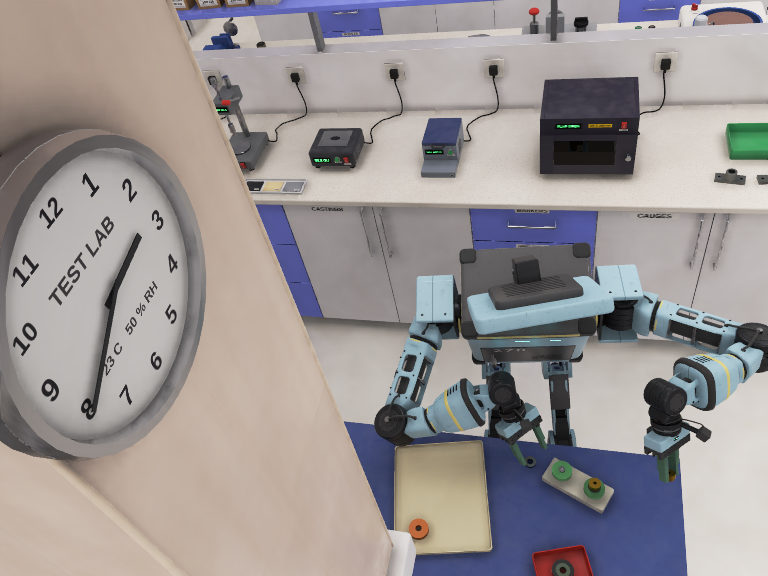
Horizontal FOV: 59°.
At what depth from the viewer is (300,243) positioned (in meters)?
3.02

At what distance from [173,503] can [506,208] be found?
6.906ft

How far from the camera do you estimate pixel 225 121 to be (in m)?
3.29

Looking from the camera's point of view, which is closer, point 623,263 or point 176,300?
point 176,300

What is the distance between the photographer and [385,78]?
2.98 meters

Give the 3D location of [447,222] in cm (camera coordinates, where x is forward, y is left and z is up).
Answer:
(272.8, -25.7, 26.5)

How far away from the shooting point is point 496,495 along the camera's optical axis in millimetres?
1793

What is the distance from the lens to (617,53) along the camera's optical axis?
8.758 feet

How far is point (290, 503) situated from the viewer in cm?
90.9

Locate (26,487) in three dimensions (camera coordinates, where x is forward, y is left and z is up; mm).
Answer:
(543, 288, -161)

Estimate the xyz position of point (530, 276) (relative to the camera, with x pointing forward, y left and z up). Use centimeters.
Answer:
(164.9, -35.8, 2.8)

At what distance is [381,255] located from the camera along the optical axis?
2.96 m

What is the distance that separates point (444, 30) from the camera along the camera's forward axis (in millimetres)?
4721

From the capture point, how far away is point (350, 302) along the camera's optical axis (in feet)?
10.72

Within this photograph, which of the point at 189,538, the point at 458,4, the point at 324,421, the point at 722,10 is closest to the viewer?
the point at 189,538

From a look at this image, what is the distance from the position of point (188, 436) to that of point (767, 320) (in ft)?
8.96

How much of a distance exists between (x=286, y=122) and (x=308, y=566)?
2520 millimetres

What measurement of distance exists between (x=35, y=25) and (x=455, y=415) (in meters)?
1.42

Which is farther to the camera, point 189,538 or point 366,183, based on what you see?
point 366,183

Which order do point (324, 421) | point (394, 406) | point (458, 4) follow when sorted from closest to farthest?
1. point (324, 421)
2. point (394, 406)
3. point (458, 4)

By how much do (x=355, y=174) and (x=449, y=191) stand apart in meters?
0.43

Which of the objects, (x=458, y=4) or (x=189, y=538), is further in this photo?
(x=458, y=4)

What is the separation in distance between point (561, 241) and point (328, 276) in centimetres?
108.5
